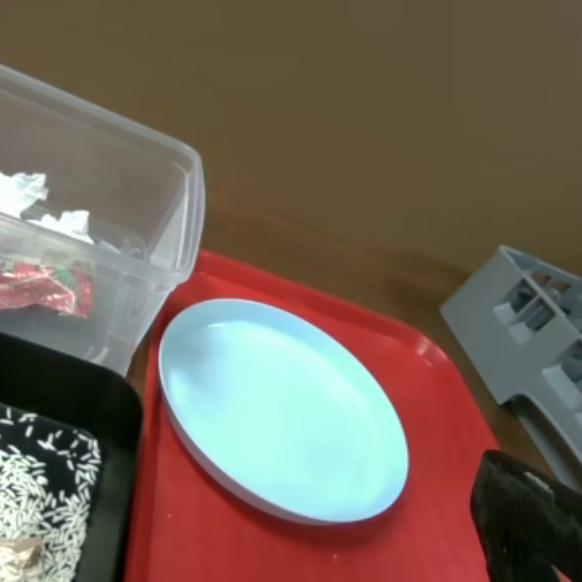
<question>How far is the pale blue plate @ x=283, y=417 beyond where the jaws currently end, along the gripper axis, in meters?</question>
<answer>0.216</answer>
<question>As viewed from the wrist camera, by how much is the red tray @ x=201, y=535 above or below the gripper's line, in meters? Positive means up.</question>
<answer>-0.158</answer>
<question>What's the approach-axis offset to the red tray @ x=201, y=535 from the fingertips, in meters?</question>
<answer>0.115</answer>
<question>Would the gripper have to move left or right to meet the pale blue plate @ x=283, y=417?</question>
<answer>right</answer>
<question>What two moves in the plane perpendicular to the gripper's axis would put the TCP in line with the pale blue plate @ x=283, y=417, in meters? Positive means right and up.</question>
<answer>(0.043, -0.164)</answer>
